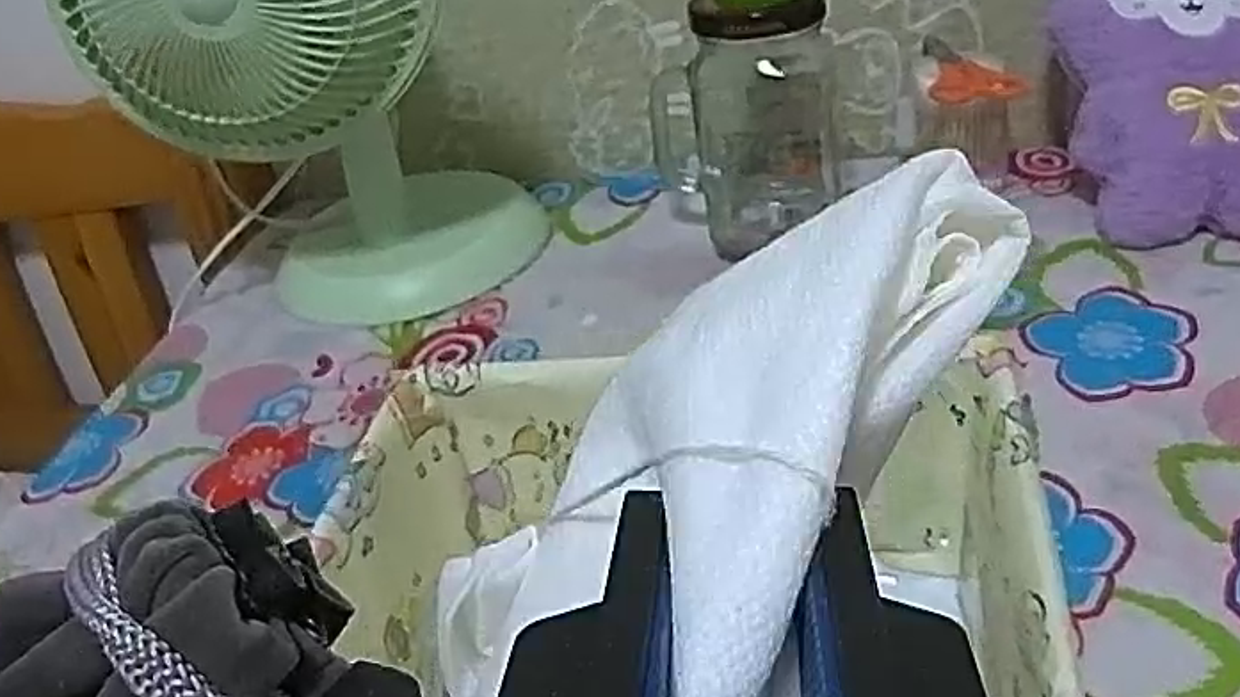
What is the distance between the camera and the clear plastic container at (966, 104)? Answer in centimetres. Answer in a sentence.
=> The camera's distance to the clear plastic container at (966, 104) comes out to 59.9 cm.
